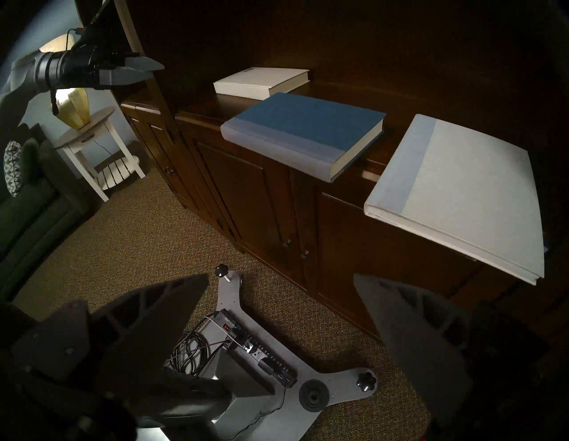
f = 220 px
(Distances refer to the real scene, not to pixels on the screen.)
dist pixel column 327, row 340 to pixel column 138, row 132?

The distance is about 126.9 centimeters.

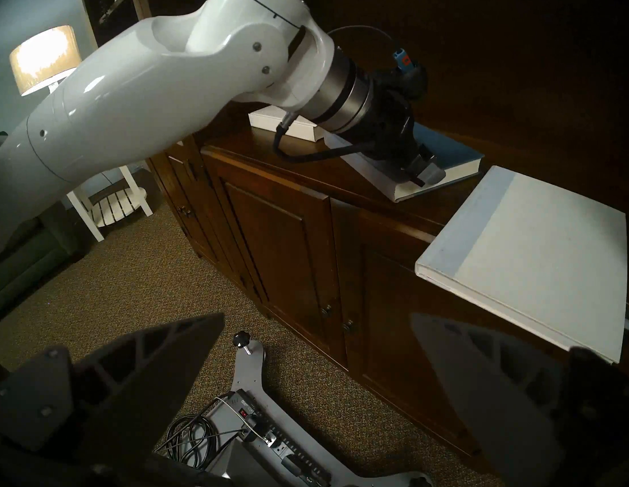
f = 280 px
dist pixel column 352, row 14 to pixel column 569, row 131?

The distance is about 46.2 centimeters.

